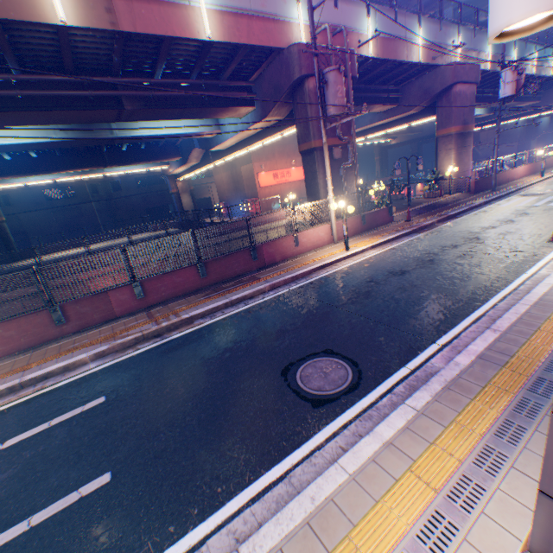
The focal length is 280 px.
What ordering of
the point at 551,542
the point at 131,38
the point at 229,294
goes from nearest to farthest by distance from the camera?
the point at 551,542
the point at 229,294
the point at 131,38

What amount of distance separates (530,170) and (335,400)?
3408cm

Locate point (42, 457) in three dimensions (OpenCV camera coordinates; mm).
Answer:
(-3834, 2969, 4535)

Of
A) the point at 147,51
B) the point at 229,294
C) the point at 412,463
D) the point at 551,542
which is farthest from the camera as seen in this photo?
the point at 147,51

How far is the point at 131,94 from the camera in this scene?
1281 centimetres

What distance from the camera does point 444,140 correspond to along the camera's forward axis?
21.8 meters

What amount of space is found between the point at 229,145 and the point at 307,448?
23393 millimetres

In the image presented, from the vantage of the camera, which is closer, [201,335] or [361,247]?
[201,335]

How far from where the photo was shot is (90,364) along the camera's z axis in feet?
23.4

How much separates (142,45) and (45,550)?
49.7 feet

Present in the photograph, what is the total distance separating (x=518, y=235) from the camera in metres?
11.0

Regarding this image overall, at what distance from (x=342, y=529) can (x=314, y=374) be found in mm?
2629

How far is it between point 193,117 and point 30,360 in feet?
48.1

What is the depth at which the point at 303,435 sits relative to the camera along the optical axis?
13.4ft

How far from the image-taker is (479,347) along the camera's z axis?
4898 millimetres

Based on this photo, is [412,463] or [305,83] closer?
[412,463]

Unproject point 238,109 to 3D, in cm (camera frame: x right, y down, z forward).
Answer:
(-220, -980, 1620)

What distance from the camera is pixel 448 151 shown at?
2181 cm

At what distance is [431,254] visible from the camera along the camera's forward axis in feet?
34.9

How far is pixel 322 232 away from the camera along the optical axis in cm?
1363

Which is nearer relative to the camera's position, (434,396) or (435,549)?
(435,549)

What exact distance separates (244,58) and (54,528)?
17.6 metres

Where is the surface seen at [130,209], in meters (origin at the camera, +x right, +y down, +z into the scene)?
(-24.73, -11.38, 46.97)
